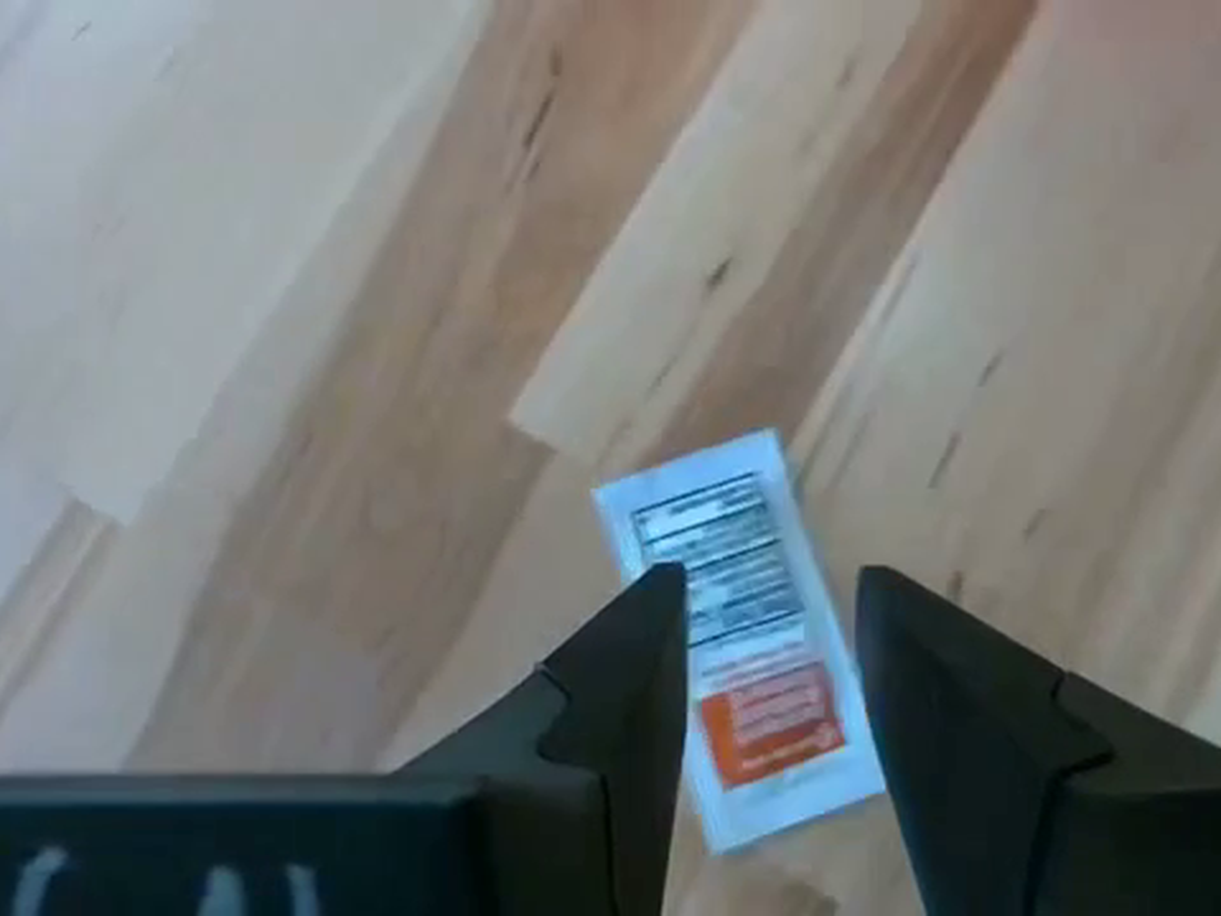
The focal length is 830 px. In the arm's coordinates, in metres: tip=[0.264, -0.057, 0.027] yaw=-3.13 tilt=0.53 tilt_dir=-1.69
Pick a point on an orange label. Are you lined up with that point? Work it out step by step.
Orange label: pixel (772, 726)
Going straight down, the gripper lands at: (761, 609)
Error right in the picture ~ 0.002 m
Error up in the picture ~ -0.018 m
Picture right, in the arm's axes = (cos(yaw), sin(yaw)) = (cos(-3.13), sin(-3.13)) = (-1.000, -0.012)
Picture up, in the arm's axes = (-sin(yaw), cos(yaw)) = (0.012, -1.000)
Move = error right * picture right + error up * picture up = 0.002 * (-1.000, -0.012) + (-0.018) * (0.012, -1.000) = (-0.002, 0.018) m
New position = tip + move = (0.264, -0.057) + (-0.002, 0.018) = (0.262, -0.039) m
Length of the move = sqrt((-0.002)**2 + 0.018**2) = 0.018 m
Lined up (within 0.02 m)? 0.018 < 0.02, so yes
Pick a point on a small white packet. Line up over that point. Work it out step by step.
Small white packet: pixel (698, 512)
Going straight down, the gripper lands at: (761, 609)
Error right in the picture ~ -0.011 m
Error up in the picture ~ 0.016 m
Picture right, in the arm's axes = (cos(yaw), sin(yaw)) = (cos(-3.13), sin(-3.13)) = (-1.000, -0.012)
Picture up, in the arm's axes = (-sin(yaw), cos(yaw)) = (0.012, -1.000)
Move = error right * picture right + error up * picture up = -0.011 * (-1.000, -0.012) + 0.016 * (0.012, -1.000) = (0.011, -0.016) m
New position = tip + move = (0.264, -0.057) + (0.011, -0.016) = (0.275, -0.073) m
Length of the move = sqrt(0.011**2 + (-0.016)**2) = 0.019 m
Lined up to begin with (within 0.02 m)? 0.019 < 0.02, so yes
